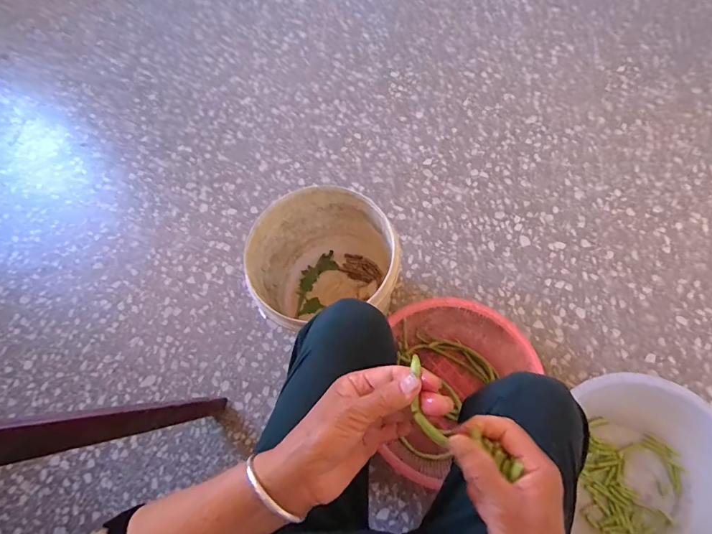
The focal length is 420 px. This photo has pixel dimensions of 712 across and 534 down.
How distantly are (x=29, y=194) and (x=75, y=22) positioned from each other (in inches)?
30.98

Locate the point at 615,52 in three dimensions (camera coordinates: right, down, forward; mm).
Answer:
(772, -637, 1222)

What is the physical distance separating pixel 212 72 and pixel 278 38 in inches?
9.46

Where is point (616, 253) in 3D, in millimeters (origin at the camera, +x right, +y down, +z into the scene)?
(614, -31, 966)

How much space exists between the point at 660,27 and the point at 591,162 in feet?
1.907

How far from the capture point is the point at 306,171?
1121mm

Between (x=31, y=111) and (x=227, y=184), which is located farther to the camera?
(x=31, y=111)

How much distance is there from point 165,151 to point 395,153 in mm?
666

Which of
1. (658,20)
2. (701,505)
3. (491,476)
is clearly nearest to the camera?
(491,476)

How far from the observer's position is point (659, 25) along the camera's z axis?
1254 millimetres

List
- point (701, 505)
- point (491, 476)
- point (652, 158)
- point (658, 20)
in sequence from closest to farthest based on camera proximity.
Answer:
1. point (491, 476)
2. point (701, 505)
3. point (652, 158)
4. point (658, 20)

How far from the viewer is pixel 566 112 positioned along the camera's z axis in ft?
3.758

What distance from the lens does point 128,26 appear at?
4.659ft

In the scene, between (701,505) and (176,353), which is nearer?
(701,505)

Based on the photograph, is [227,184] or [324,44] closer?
[227,184]

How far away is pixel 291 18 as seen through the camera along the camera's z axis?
1.389 m

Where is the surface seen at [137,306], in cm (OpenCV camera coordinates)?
(-51.9, 9.5, 100.6)

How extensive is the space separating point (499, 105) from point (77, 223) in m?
1.185

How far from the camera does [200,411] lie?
0.816 meters

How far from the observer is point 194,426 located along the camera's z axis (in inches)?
34.58

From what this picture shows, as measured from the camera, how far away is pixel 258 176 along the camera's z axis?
1136 millimetres

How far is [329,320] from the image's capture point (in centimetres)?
49.0

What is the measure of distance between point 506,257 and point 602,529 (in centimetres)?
56.1
